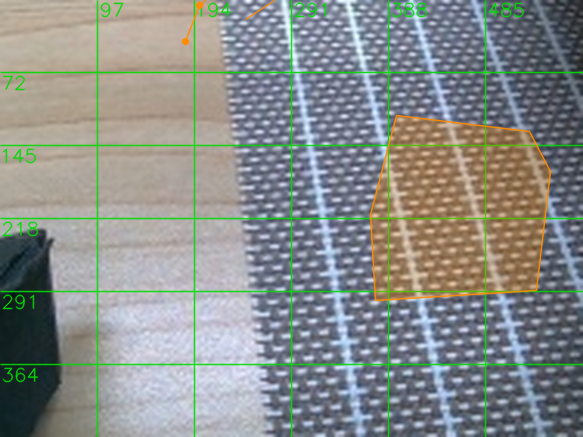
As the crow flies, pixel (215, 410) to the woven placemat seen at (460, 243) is 0.047 meters.
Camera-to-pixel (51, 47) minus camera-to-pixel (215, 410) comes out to 0.033 meters.
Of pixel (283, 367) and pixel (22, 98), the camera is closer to pixel (283, 367).
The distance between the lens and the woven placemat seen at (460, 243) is 0.111 meters.
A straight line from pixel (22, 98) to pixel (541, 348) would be 0.099 meters long.
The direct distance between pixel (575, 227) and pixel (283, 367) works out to 0.054 meters.
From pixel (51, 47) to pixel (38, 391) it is 0.073 meters.
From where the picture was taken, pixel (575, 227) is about 0.113 meters away.
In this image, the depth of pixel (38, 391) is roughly 0.084 meters.
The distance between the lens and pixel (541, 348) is 0.102 meters.
